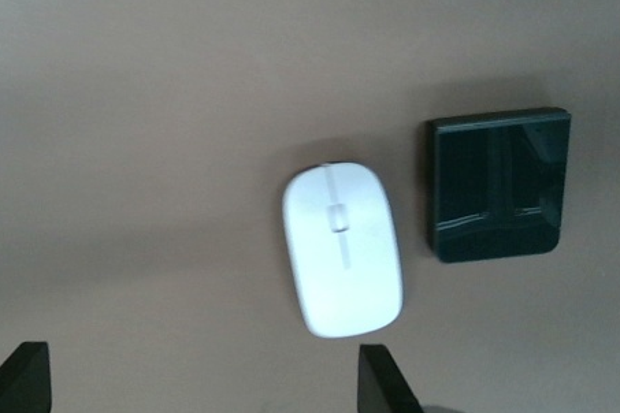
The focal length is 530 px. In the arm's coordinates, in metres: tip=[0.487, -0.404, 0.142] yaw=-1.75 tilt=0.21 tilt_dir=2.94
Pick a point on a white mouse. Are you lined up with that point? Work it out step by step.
White mouse: at (337, 211)
Spot straight below the gripper: (219, 201)
Error right in the picture ≈ 0.065 m
Error up in the picture ≈ 0.001 m
Picture right, in the arm's axes = (cos(yaw), sin(yaw)) = (cos(-1.75), sin(-1.75)) = (-0.178, -0.984)
Picture up, in the arm's axes = (-sin(yaw), cos(yaw)) = (0.984, -0.178)
Move = error right × picture right + error up × picture up = 0.065 × (-0.178, -0.984) + 0.001 × (0.984, -0.178) = (-0.011, -0.064) m
Goal = tip + move = (0.487, -0.404) + (-0.011, -0.064) = (0.476, -0.468) m
Distance to move = √((-0.011)² + (-0.064)²) = 0.065 m
Lined up (within 0.02 m)? 0.065 ≥ 0.02, so no
